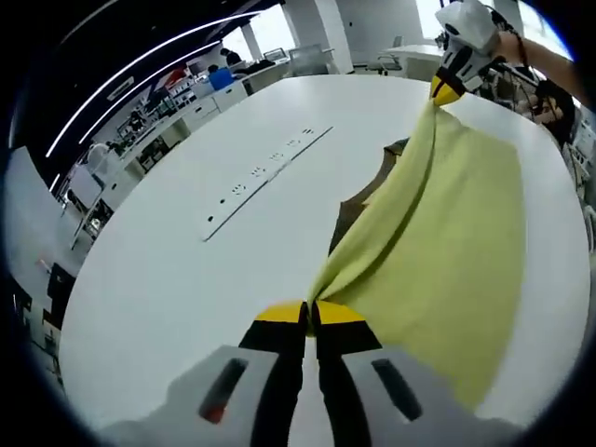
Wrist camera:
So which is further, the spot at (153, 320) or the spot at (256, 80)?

spot at (256, 80)

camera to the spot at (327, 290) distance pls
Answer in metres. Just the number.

0.128

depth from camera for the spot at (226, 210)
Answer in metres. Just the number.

0.261

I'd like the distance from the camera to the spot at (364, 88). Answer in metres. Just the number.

0.459

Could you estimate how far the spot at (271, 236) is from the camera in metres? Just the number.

0.212

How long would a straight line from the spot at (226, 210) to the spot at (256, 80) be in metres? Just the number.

2.928

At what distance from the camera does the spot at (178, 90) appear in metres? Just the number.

3.624

